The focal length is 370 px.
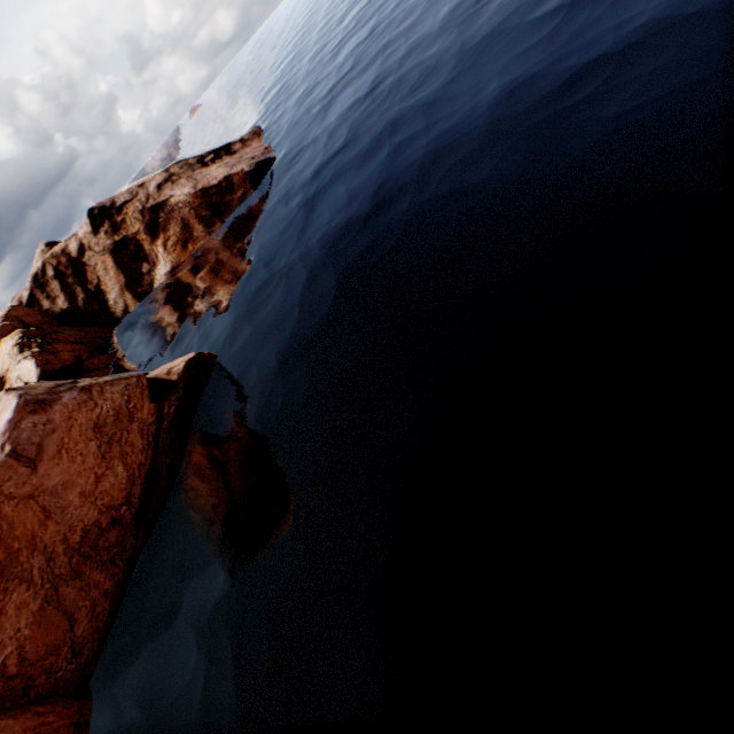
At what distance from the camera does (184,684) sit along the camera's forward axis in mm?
12281

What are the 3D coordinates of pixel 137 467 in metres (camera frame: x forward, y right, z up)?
(17.03, -10.67, -4.66)

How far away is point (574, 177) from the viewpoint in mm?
13258

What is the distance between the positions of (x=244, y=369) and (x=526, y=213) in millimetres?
15874

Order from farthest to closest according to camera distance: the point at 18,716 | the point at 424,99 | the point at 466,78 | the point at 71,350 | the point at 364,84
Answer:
the point at 71,350
the point at 364,84
the point at 424,99
the point at 466,78
the point at 18,716

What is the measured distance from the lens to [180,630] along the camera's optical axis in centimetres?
1361

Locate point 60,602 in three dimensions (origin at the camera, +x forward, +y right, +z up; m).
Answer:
(14.70, -12.29, -9.44)

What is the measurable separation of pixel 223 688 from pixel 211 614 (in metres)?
2.39

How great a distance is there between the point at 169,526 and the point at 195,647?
620 cm

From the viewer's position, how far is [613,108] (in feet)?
45.4

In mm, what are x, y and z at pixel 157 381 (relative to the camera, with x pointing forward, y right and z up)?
(19422, -11077, -759)

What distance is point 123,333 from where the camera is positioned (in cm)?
4372

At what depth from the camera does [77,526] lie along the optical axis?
15406mm

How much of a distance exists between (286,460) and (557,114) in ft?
60.7

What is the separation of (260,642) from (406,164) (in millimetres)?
23623

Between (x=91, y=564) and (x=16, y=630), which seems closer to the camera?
(x=16, y=630)

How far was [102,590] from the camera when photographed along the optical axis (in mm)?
15992

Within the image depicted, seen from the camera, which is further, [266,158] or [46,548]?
[266,158]

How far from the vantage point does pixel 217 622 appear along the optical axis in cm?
1274

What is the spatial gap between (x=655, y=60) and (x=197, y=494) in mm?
26033

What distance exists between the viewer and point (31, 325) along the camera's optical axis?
146 ft

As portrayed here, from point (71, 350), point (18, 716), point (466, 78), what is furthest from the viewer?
point (71, 350)

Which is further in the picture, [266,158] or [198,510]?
[266,158]
